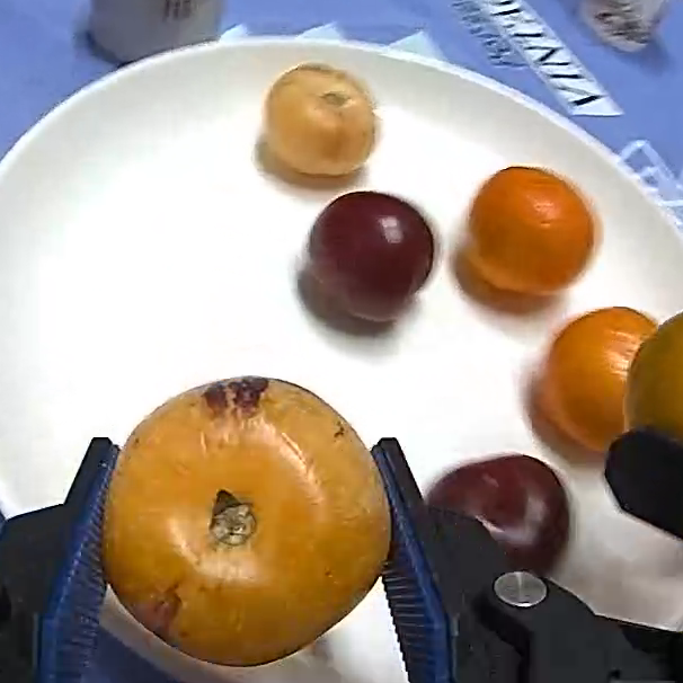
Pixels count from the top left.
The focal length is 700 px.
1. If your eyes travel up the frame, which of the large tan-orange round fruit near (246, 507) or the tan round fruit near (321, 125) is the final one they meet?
the tan round fruit
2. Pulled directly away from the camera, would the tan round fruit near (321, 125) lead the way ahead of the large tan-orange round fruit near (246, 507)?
yes
